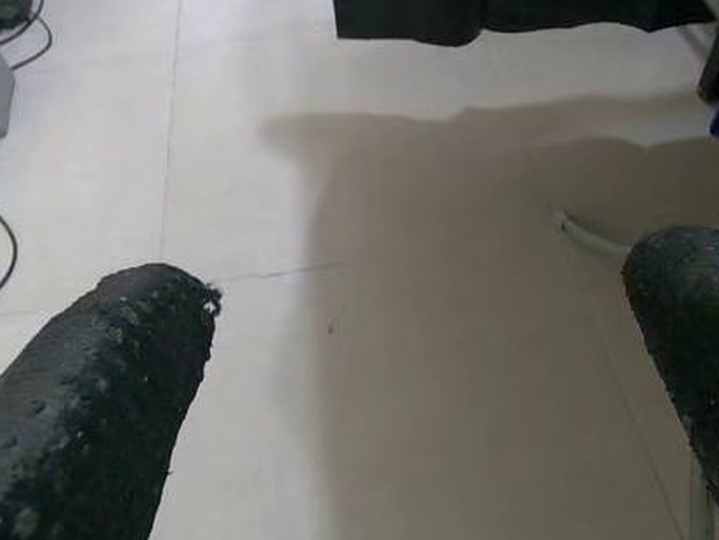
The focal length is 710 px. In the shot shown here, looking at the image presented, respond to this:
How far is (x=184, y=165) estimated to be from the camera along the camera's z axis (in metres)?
1.086

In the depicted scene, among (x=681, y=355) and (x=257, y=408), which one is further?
(x=257, y=408)

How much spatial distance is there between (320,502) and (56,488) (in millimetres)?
784

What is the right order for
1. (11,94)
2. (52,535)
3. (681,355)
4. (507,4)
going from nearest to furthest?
(52,535) < (681,355) < (507,4) < (11,94)

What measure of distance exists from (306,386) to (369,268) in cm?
18.4

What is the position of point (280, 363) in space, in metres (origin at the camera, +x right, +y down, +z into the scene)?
(-0.102, 0.119, 0.902)

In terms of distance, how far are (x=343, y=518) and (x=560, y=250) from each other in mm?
441

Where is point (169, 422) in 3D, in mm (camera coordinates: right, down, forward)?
(-23, 18, 85)

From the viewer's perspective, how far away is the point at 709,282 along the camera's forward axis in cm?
8.5

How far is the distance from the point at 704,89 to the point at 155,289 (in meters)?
1.202

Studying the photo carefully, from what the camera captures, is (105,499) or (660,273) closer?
(105,499)

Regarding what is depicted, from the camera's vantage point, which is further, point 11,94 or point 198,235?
point 11,94

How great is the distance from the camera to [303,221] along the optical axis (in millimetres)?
1012

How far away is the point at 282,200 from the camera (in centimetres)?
102.6

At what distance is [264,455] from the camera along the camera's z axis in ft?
2.758

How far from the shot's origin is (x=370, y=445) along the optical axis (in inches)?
32.95

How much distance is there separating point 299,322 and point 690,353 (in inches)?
33.67

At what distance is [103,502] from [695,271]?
0.072 meters

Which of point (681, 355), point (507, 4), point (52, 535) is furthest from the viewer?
point (507, 4)

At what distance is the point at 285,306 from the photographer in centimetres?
94.3

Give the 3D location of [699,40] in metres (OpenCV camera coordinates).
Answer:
(0.575, -0.388, 1.185)

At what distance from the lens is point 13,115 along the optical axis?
120.2 cm

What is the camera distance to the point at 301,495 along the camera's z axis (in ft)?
2.666
